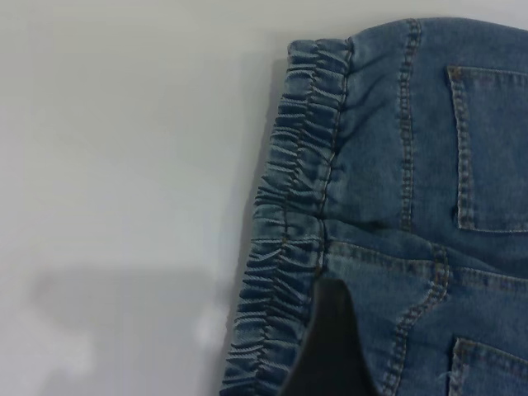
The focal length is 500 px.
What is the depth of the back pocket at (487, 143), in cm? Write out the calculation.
True size ~ 11.7 cm
Edge pixels: (487, 69), (487, 231)
Size in pixels = 231 - 69 = 162 px
Distance from the camera = focal length * true size / size in pixels = 500 * 11.7 / 162 = 36.1 cm
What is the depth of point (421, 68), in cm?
34.4
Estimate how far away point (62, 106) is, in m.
0.289
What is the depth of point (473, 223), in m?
0.337
